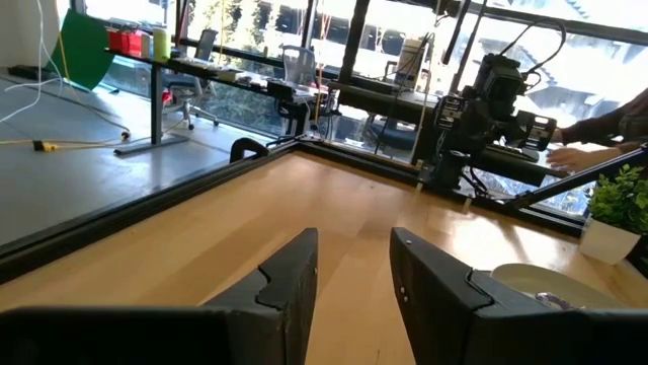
Operator: Give me the depth of the point at (167,43). In feet, please.
Robot: 8.0
Operator: The point at (266,209) or the point at (76,29), which one's closer?
Robot: point at (266,209)
Operator: Is the point at (210,245) in front of the point at (274,119), as seen from the camera? True or false?
Robot: true
Operator: Could you estimate how far the point at (20,51) is from the camera (feet)?
Robot: 12.8
